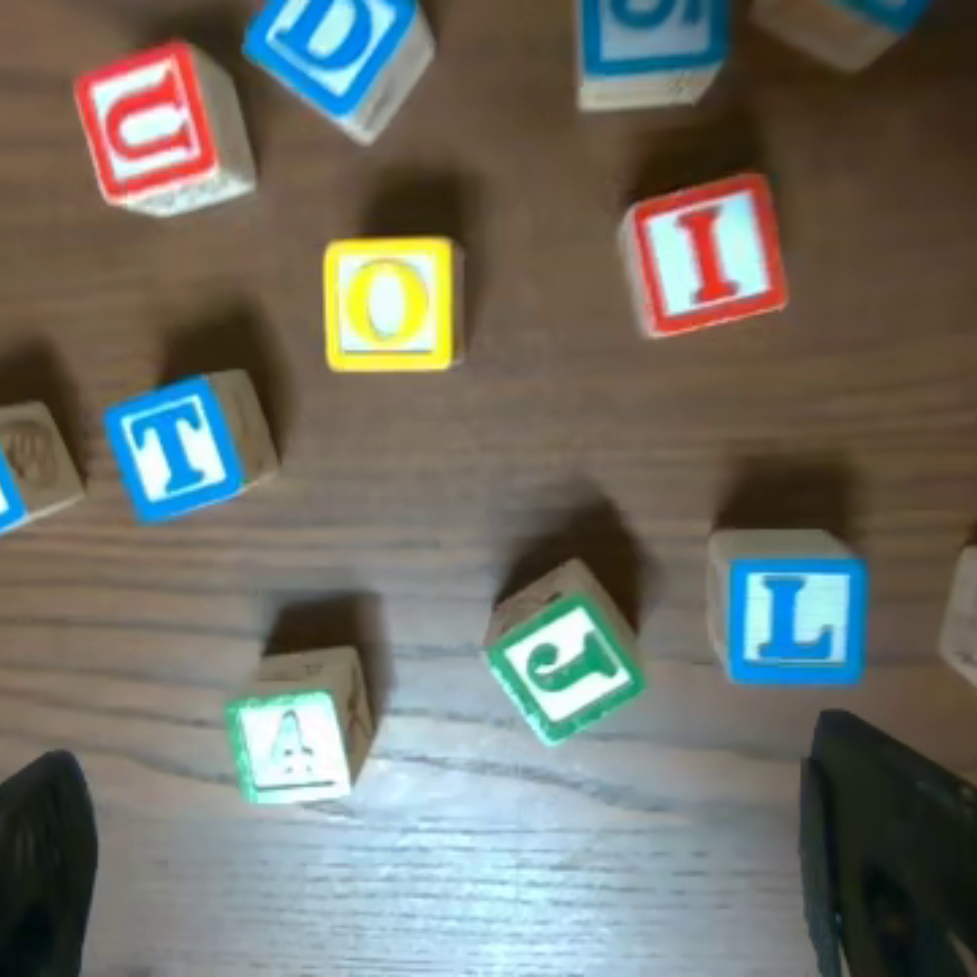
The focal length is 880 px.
Query: With the camera turned upside down around its lens axis, which side of the yellow cube @ (386, 272) would the red-faced cube @ (698, 240) be on, right or left?
Result: left
Query: Suppose a light puff of air blows the red-faced cube @ (698, 240) slightly toward the camera's right. Do the red-faced cube @ (698, 240) and the yellow cube @ (386, 272) end up further apart or closer together?
Result: further apart
